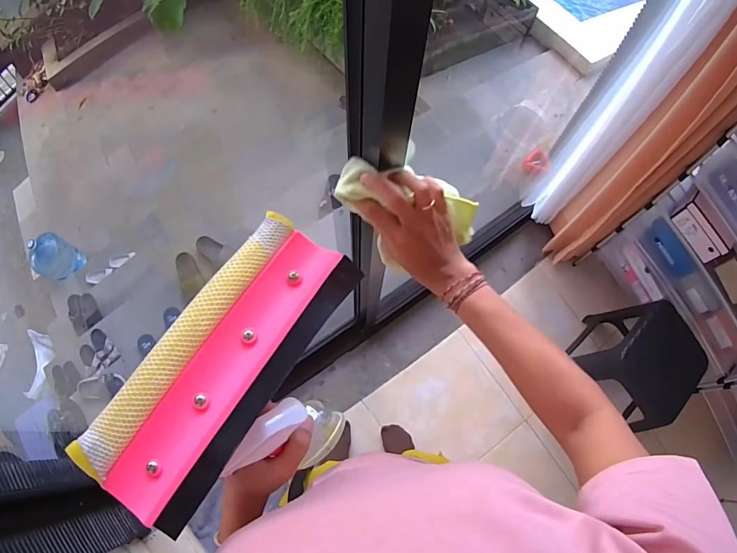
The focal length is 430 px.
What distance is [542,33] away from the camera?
7.275 feet

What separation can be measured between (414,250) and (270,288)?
0.181m

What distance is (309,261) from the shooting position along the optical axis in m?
0.332

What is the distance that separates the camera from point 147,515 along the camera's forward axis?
21.3 cm

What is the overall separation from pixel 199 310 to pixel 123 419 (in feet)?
0.308

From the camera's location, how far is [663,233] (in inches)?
41.44

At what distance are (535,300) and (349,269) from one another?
1.237 metres

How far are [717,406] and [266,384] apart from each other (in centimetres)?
172.2

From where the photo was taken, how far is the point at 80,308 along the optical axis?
1.819 metres

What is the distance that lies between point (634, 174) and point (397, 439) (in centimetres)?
105.8

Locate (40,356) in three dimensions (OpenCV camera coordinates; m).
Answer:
(-1.815, 0.445, 1.831)

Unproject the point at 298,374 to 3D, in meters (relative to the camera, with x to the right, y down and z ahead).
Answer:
(-0.222, 0.309, 1.318)

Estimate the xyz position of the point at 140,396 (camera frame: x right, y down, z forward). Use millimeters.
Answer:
(-148, 78, 242)

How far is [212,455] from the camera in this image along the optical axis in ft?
0.804

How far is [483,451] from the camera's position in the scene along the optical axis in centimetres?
127.9

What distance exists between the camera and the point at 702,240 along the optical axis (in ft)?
2.983

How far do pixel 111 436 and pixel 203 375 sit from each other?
3.13 inches

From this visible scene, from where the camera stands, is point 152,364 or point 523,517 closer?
point 523,517

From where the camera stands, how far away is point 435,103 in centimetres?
222.2
